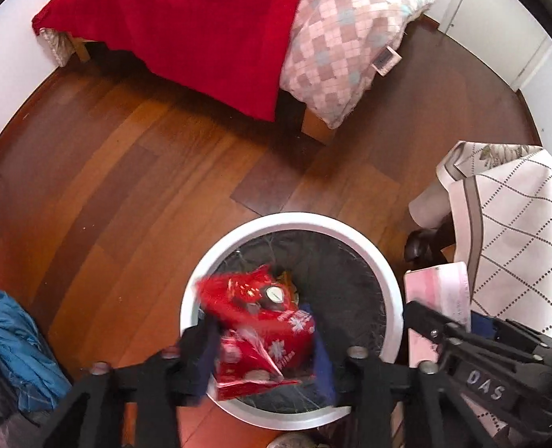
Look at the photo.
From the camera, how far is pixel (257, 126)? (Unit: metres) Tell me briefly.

The camera is separated from pixel (257, 126) by 0.659 m.

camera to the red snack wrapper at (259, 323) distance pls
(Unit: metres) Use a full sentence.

The camera is separated from the red snack wrapper at (259, 323) by 0.086 m.

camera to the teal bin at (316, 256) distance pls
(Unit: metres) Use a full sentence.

I can't tell, because I don't see any teal bin.

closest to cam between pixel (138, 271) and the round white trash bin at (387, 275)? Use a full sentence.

Of pixel (138, 271) and the round white trash bin at (387, 275), the camera is closer to the round white trash bin at (387, 275).

